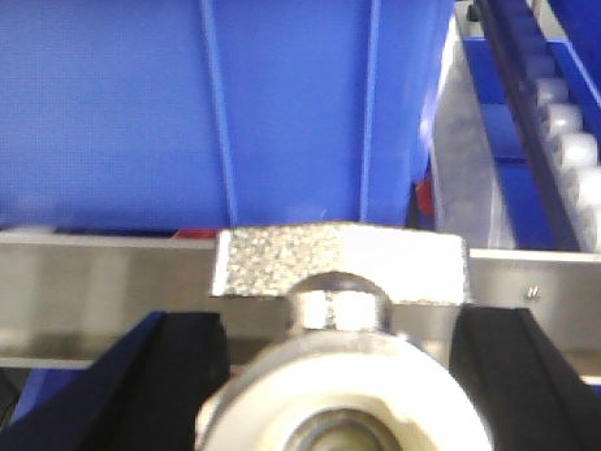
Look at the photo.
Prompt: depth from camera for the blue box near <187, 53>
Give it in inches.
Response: 10.7

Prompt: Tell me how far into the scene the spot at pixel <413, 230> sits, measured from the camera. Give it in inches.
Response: 4.2

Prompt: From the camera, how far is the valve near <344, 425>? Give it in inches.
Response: 3.8

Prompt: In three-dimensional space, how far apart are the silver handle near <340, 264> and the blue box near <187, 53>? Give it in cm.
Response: 19.7

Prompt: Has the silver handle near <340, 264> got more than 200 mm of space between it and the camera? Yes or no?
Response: No.

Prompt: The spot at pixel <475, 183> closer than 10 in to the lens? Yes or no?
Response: No.

